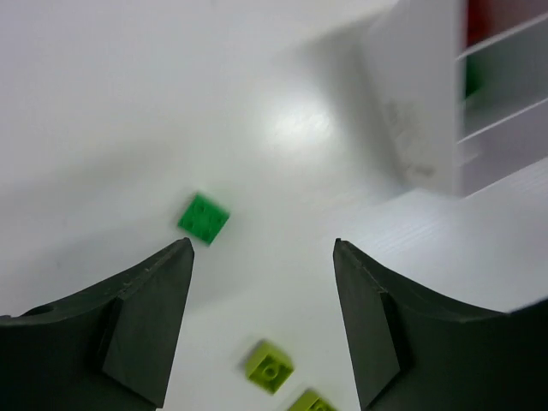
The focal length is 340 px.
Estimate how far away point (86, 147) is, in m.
0.26
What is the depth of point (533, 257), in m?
0.34
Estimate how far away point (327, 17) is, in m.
0.28
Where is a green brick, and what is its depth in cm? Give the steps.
Location: (269, 367)
Edges: (252, 354), (284, 380)
Span in pixels = sqrt((284 - 252)^2 + (380 - 354)^2) = 41 px
True span ≈ 3.7 cm
Depth = focal length * true span / span in pixels = 340 * 3.7 / 41 = 30.7 cm
